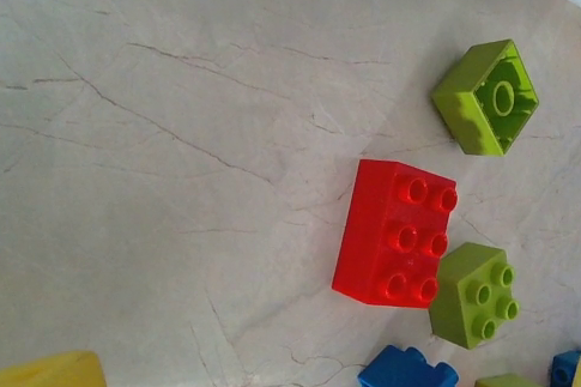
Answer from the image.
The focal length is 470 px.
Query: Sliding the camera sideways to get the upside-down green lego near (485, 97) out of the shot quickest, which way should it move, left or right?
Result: left
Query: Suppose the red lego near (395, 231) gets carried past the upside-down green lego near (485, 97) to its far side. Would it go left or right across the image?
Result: right
